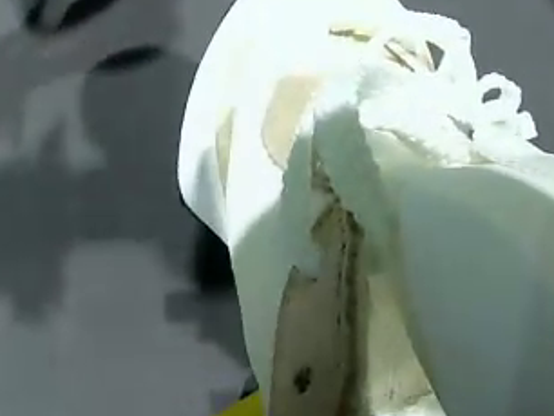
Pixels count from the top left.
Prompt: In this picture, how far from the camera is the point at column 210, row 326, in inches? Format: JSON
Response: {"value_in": 8.0}

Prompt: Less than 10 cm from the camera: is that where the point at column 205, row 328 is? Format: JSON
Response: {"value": false}

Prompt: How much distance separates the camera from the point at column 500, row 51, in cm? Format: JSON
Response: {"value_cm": 21.0}

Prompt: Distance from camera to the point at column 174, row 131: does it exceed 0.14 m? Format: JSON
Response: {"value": true}

